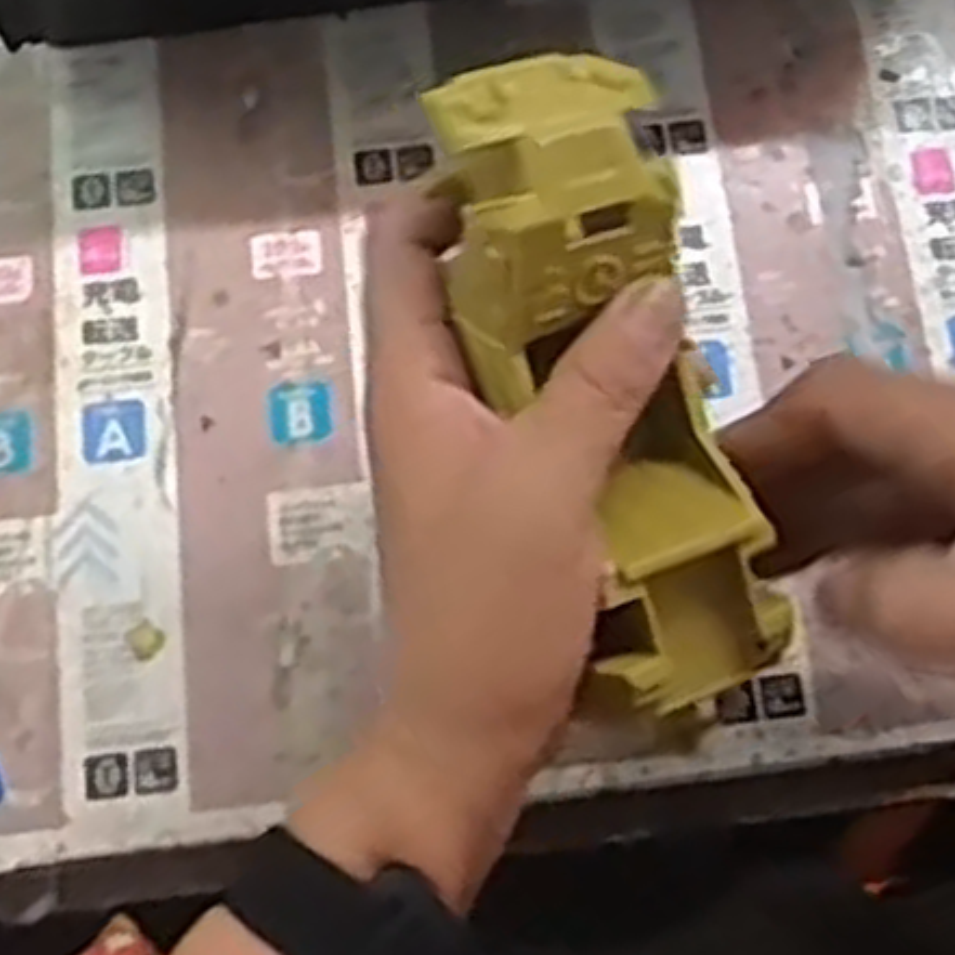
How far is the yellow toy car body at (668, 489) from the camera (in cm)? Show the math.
Endpoints: (512, 59), (691, 720)
Physical span ≈ 16.9 cm
Apparent span = √((691 − 512)² + (720 − 59)²) = 685 px
Focal length ≈ 1570 px
Distance from the camera = focal length × physical span / apparent span = 1570 × 16.9 / 685 = 38.7 cm
